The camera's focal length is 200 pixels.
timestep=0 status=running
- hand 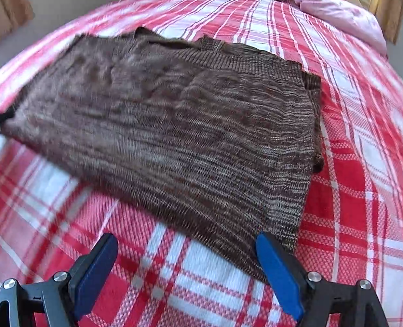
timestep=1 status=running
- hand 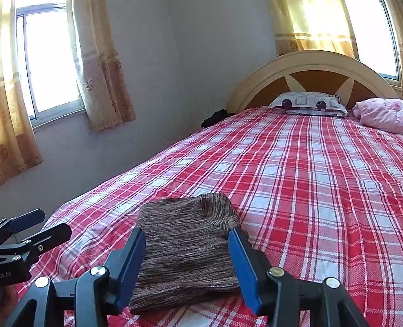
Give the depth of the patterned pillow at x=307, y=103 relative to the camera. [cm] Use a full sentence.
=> The patterned pillow at x=307, y=103 appears at a camera distance of 132.9 cm.
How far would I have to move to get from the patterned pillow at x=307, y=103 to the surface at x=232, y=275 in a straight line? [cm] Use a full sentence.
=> The real-world distance between the patterned pillow at x=307, y=103 and the surface at x=232, y=275 is approximately 145.6 cm.
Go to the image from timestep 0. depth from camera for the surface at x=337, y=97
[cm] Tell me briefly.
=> The surface at x=337, y=97 sits 23.5 cm from the camera.
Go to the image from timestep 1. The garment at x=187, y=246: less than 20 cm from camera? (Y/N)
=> N.
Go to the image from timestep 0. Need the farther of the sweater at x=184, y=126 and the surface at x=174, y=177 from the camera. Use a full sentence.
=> Of the sweater at x=184, y=126 and the surface at x=174, y=177, the more remote from the camera is the sweater at x=184, y=126.
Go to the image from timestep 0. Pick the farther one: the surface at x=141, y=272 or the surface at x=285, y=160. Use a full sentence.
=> Of the surface at x=141, y=272 and the surface at x=285, y=160, the more remote from the camera is the surface at x=285, y=160.
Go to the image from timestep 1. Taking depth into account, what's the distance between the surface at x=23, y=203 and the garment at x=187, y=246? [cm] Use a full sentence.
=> In the real scene, the surface at x=23, y=203 and the garment at x=187, y=246 are separated by 124.7 cm, point to point.
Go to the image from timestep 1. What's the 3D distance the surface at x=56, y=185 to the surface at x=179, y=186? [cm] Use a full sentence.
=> As the crow flies, the surface at x=56, y=185 to the surface at x=179, y=186 is 104.7 cm.
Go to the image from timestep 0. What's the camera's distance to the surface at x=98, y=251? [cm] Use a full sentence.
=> The surface at x=98, y=251 appears at a camera distance of 8.2 cm.
